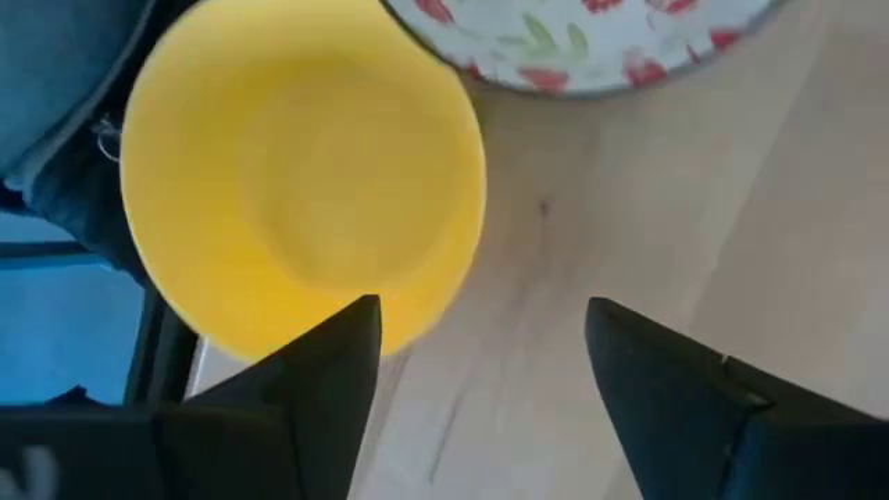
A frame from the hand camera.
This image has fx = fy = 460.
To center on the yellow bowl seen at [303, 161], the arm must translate left.
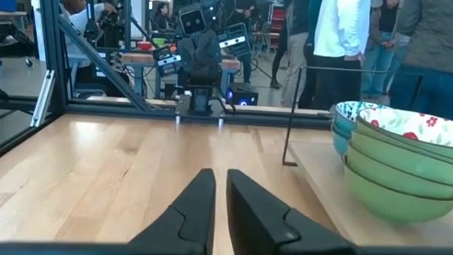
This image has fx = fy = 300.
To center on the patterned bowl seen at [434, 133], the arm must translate right.
